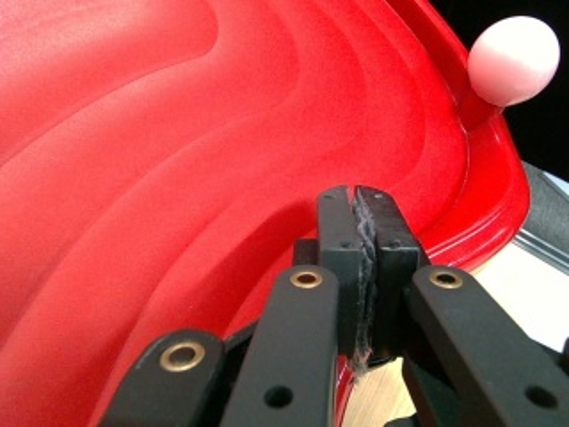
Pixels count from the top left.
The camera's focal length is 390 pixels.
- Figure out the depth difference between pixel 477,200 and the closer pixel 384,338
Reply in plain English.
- 0.051 m more distance.
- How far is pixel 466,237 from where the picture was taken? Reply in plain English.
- Close to 0.119 m.
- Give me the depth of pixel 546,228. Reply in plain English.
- About 1.360 m.
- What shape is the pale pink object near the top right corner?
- It is round, like a ball.
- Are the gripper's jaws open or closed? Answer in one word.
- Closed
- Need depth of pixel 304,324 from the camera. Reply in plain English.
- The depth is 0.061 m.
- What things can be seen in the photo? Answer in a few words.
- Black gripper, red molded surface, pale pink ball
